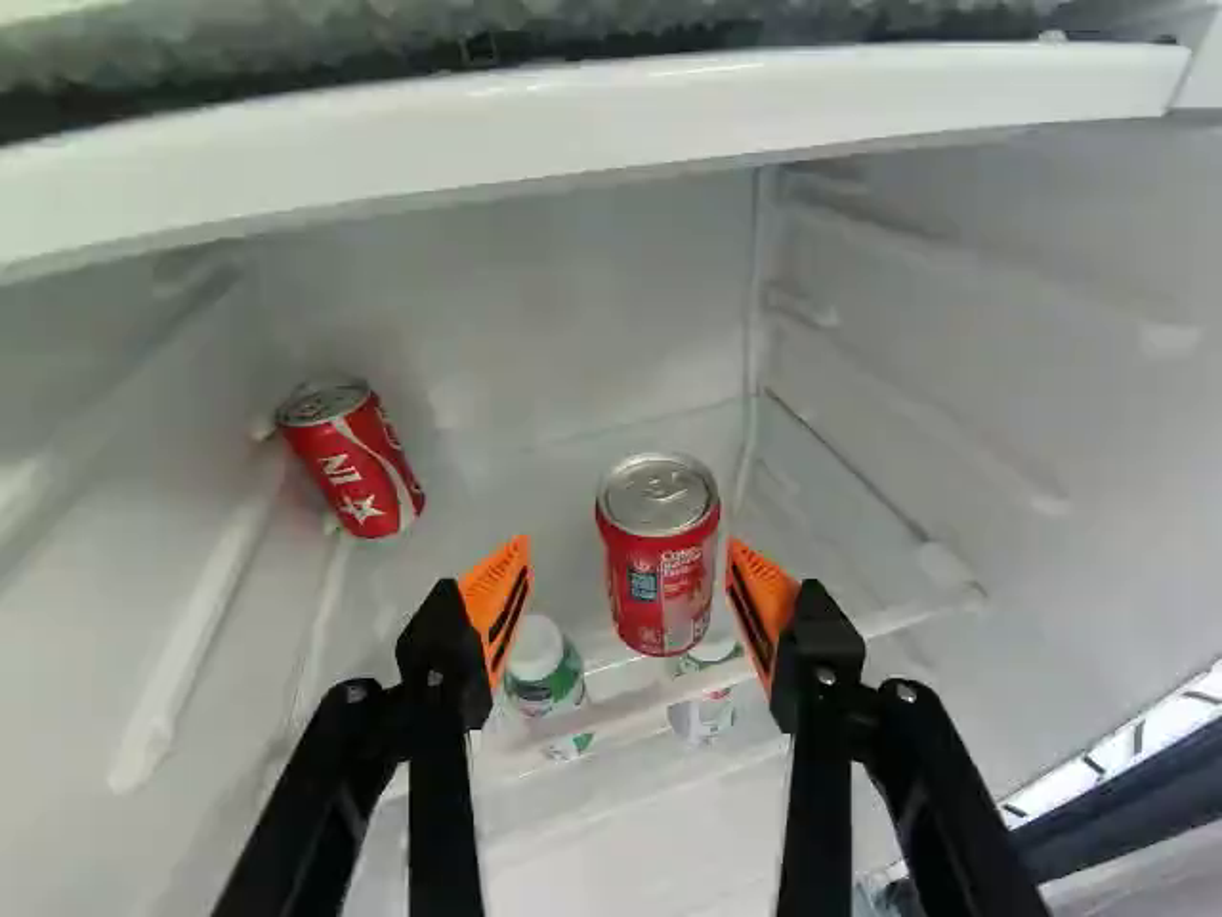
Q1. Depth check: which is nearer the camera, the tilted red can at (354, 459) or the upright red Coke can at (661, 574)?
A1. the upright red Coke can

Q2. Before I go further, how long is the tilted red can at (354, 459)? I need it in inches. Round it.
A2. 4 inches

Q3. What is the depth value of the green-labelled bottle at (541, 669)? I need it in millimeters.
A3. 295 millimeters

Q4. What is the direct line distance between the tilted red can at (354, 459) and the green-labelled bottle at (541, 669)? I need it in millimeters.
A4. 180 millimeters

